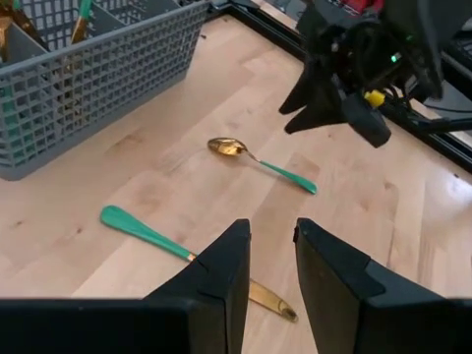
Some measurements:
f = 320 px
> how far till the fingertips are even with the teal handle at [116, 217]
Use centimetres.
19 centimetres
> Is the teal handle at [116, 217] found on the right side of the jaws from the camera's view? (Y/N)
N
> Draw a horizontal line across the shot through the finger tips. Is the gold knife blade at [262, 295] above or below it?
below
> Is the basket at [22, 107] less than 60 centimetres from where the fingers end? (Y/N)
Y
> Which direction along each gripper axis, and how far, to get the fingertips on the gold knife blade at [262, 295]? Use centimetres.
right 1 centimetre, down 17 centimetres, forward 17 centimetres
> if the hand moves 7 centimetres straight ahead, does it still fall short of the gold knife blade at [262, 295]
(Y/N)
Y
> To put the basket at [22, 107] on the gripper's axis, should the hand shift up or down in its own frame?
up
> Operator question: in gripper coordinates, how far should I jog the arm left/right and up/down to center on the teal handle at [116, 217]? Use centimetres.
left 14 centimetres, down 9 centimetres
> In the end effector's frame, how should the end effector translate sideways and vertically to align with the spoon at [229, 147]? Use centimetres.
left 3 centimetres, down 5 centimetres
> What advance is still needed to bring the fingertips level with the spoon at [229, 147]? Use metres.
0.33 metres
